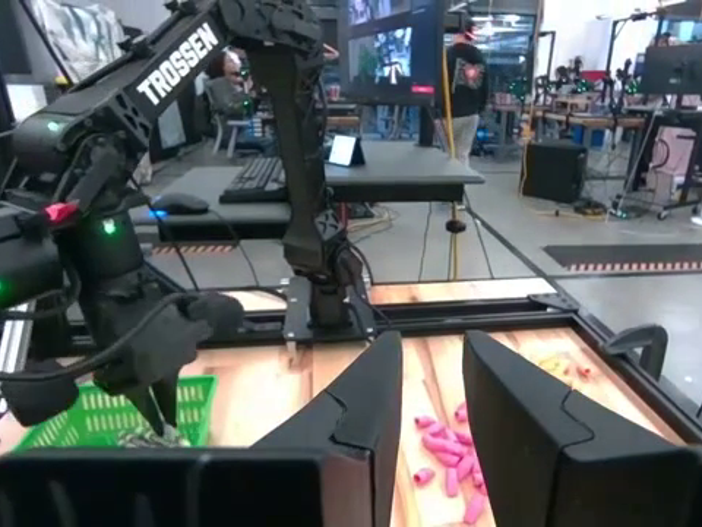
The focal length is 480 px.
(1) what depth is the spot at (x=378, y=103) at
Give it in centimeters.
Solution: around 121.0 centimeters
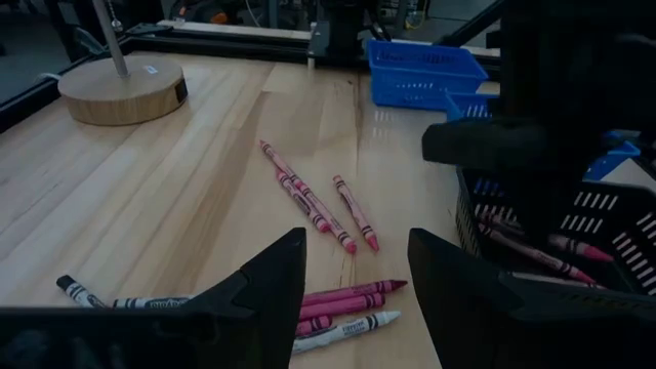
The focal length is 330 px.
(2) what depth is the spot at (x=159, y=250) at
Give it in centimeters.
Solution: around 25.3 centimeters
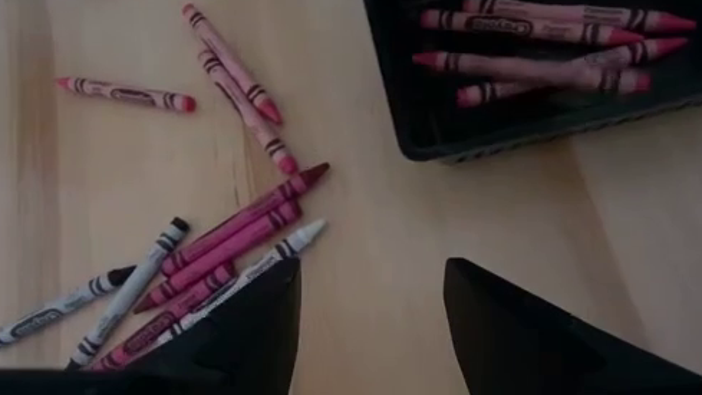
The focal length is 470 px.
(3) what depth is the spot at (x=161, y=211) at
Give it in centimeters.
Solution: around 22.8 centimeters
